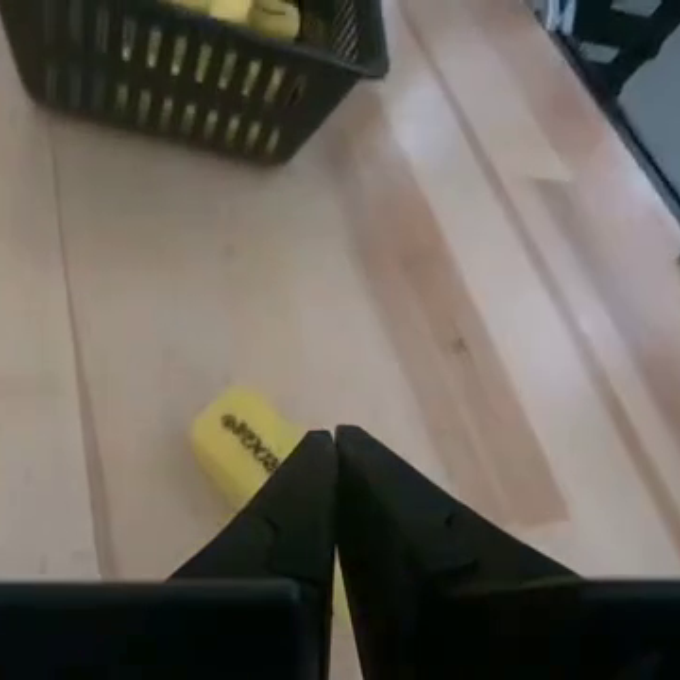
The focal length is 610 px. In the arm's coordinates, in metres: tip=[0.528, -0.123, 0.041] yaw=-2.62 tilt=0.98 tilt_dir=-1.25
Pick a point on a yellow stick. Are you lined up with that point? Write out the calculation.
Yellow stick: pixel (250, 444)
Spot straight below the gripper: (268, 531)
Offset right in the picture ≈ -0.008 m
Offset up in the picture ≈ 0.016 m
Picture right, in the arm's axes = (cos(yaw), sin(yaw)) = (cos(-2.62), sin(-2.62)) = (-0.867, -0.498)
Picture up, in the arm's axes = (-sin(yaw), cos(yaw)) = (0.498, -0.867)
Move = offset right * picture right + offset up * picture up = -0.008 * (-0.867, -0.498) + 0.016 * (0.498, -0.867) = (0.015, -0.010) m
Goal = tip + move = (0.528, -0.123) + (0.015, -0.010) = (0.543, -0.133) m
Distance to move = sqrt(0.015^2 + (-0.010)^2) = 0.018 m
Lined up (within 0.02 m)? 0.018 < 0.02, so yes
